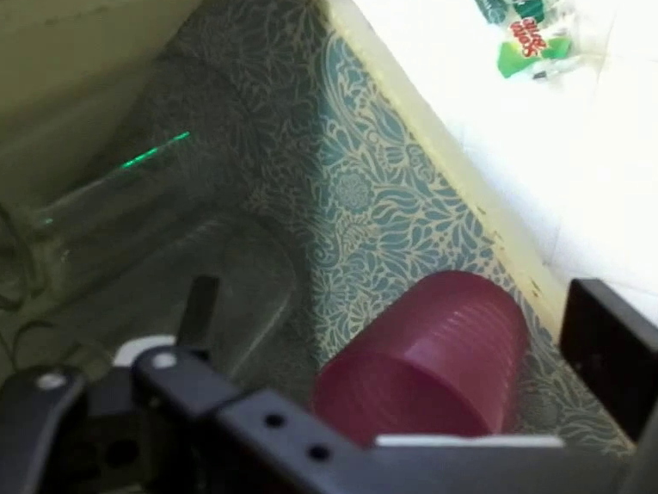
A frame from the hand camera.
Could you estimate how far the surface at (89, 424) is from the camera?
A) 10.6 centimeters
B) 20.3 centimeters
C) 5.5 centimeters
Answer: A
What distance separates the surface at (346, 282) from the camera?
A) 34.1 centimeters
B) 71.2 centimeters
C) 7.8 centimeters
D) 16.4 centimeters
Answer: A
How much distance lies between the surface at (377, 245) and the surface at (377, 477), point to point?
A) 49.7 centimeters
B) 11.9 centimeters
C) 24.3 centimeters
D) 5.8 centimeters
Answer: C
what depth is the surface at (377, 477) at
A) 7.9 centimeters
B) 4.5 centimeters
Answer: A
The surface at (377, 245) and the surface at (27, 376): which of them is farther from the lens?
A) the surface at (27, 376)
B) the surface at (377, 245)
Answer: B
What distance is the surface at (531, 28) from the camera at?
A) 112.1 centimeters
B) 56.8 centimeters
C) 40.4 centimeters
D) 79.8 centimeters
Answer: B
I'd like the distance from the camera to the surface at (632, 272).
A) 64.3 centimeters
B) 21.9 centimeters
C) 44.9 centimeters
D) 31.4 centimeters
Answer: A
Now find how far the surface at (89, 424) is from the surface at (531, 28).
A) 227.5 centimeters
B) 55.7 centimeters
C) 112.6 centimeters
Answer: B
